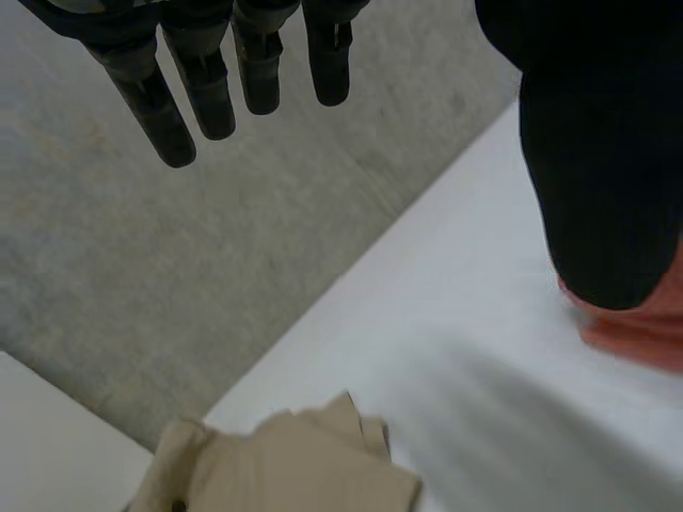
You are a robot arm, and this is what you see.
Depth estimate for the spot at pixel (203, 442), please. Answer in a sentence.
=> The depth is 50.6 cm.
Seen from the camera, which is farther off, the spot at pixel (661, 485) or the spot at pixel (105, 430)? Answer in a sentence.
=> The spot at pixel (105, 430) is further away.
Estimate the distance from the camera to the spot at pixel (313, 321). Tell me briefly.
=> Close to 65.1 cm.
depth from camera for the spot at pixel (470, 171)
Tell me briefly.
=> Roughly 63.6 cm.
From the camera, how far is the spot at pixel (48, 432)? Tell me briefly.
=> Approximately 57.8 cm.
